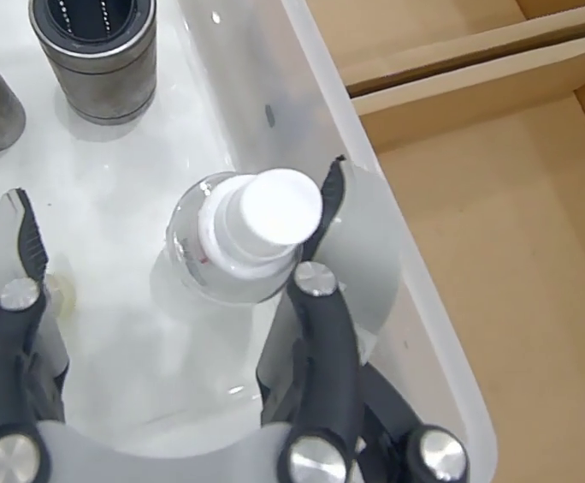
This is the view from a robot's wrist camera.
> I'd like the distance from the camera to the linear bearing near column 99, row 41.
About 14.0 cm
> Out of the surface at column 403, row 38 and the surface at column 144, row 280, which one is the farther away?
The surface at column 403, row 38
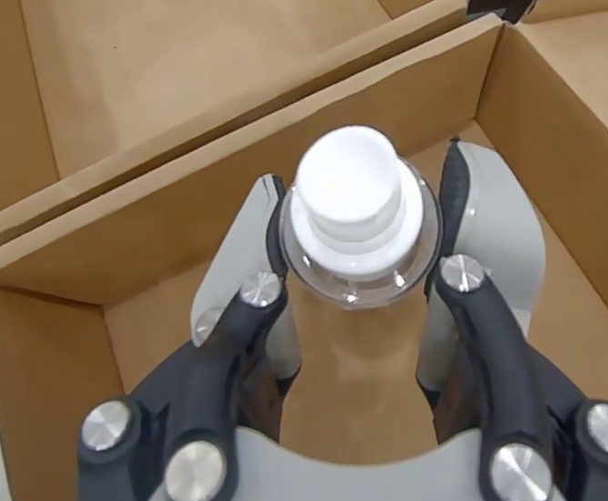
> I'd like the distance from the camera to the surface at column 46, row 56.
About 27.4 cm
> Out of the surface at column 549, row 41 and the surface at column 462, row 284, which one is the farther away?
The surface at column 549, row 41
